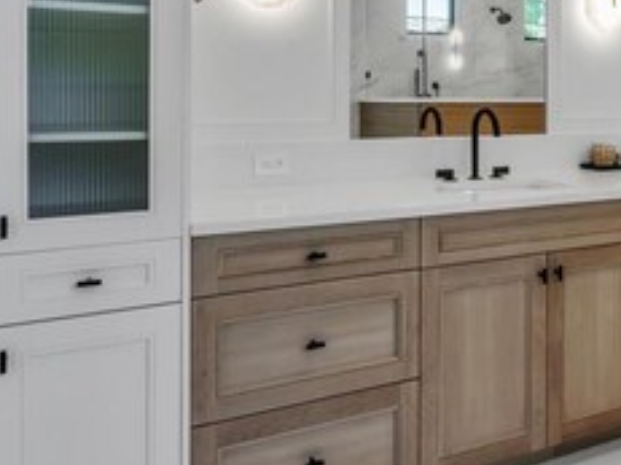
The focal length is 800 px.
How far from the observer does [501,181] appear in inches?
118

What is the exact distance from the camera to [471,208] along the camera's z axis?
2.33 metres

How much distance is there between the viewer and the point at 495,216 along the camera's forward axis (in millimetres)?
2401

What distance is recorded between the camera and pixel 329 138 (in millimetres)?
2885

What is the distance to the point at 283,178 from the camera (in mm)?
2822

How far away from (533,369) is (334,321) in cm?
71

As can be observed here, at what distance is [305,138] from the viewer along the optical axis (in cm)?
285

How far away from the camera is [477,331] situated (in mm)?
2434

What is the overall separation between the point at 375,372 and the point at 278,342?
297 millimetres

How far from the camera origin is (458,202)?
2354mm

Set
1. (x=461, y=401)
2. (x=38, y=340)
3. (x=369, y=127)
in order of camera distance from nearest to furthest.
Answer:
(x=38, y=340) < (x=461, y=401) < (x=369, y=127)

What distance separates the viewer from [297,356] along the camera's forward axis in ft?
7.32

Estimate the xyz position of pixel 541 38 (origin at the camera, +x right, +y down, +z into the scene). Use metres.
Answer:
(0.96, -0.80, 3.18)

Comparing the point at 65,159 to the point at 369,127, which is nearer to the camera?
the point at 65,159

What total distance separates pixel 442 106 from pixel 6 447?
1812 mm

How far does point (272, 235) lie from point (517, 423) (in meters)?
1.01

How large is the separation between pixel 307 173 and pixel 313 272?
73cm

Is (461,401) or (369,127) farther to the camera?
(369,127)

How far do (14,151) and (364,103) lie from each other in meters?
1.33

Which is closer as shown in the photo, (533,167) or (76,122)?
(76,122)

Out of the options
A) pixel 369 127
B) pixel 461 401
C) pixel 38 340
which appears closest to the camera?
pixel 38 340

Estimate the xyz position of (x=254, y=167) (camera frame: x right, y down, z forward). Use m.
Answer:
(-0.17, -0.23, 2.79)

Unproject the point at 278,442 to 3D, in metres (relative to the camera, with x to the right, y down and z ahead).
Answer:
(-0.06, 0.53, 2.24)
